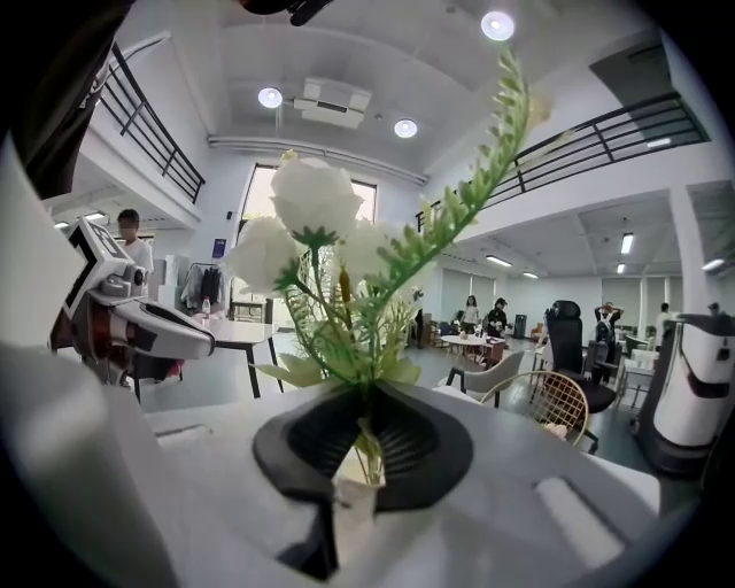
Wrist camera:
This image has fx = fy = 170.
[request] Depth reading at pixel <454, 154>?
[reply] 3.45 m
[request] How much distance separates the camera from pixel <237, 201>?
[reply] 3.33 m
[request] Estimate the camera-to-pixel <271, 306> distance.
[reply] 4.00 m
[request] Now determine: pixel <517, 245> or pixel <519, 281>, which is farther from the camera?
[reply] pixel <519, 281>
